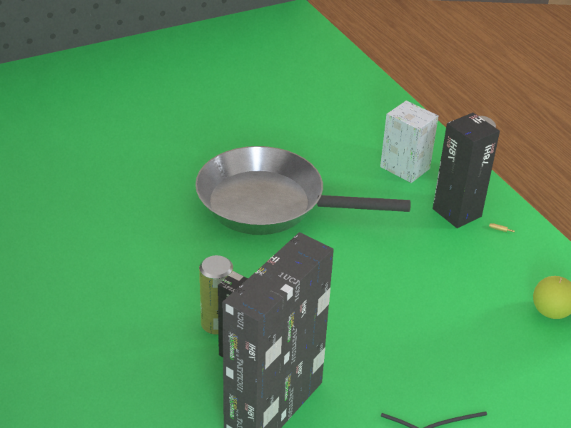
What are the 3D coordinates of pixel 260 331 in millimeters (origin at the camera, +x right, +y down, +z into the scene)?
(-32, 151, 1263)

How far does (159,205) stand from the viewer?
1.86 metres

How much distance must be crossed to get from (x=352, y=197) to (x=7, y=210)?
0.64 metres

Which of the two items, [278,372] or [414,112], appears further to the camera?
[414,112]

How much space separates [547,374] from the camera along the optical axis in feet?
5.14

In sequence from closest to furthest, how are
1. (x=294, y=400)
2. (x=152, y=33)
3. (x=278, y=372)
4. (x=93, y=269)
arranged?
(x=278, y=372)
(x=294, y=400)
(x=93, y=269)
(x=152, y=33)

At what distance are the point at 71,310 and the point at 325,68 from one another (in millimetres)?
914

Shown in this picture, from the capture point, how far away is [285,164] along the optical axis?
1.93 m

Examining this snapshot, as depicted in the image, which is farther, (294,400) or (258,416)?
(294,400)

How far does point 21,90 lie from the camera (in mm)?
2145

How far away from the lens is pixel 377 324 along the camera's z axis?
163.8 centimetres

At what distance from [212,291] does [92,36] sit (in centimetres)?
98.7

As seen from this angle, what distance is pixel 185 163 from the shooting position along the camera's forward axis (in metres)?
1.96

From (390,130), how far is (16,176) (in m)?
0.73

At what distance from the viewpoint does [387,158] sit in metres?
1.95

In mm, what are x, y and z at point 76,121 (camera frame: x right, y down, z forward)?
(-440, -194, 2062)

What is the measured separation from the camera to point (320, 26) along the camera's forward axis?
7.905ft

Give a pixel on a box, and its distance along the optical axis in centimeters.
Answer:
(465, 169), 175.2 centimeters

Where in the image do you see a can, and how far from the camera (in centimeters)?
(209, 289), 154.0 centimeters
